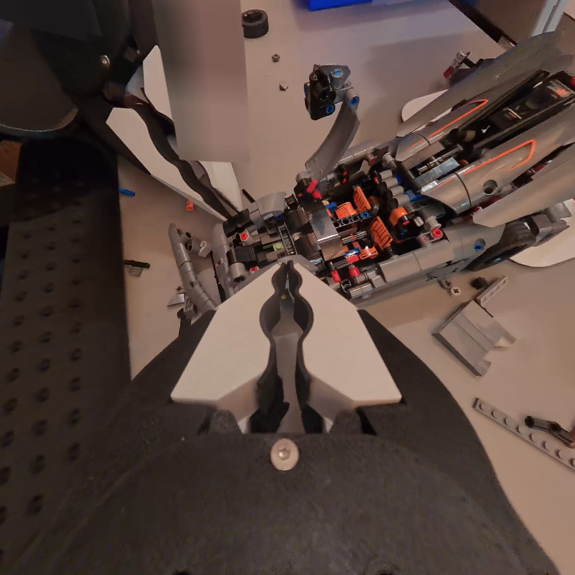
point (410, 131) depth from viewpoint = 17.3 cm
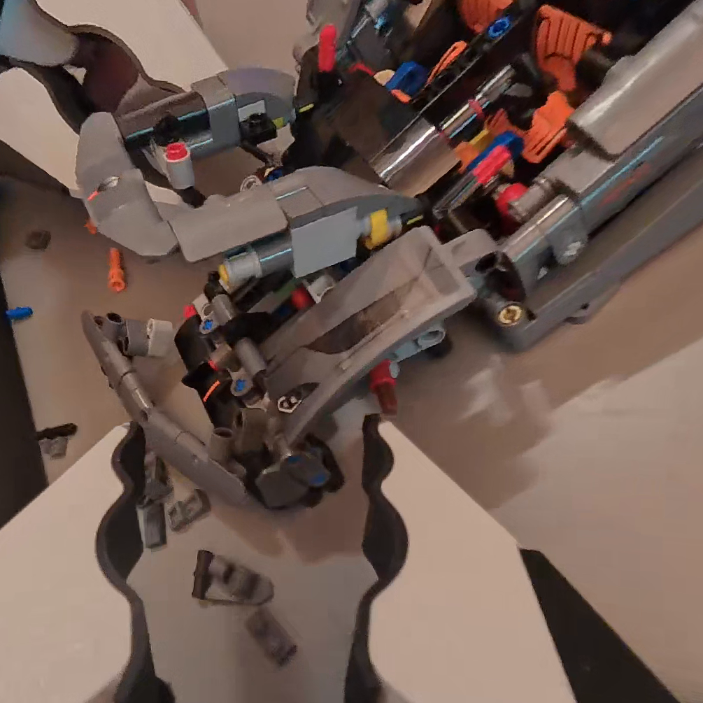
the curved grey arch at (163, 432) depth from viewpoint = 18.4 cm
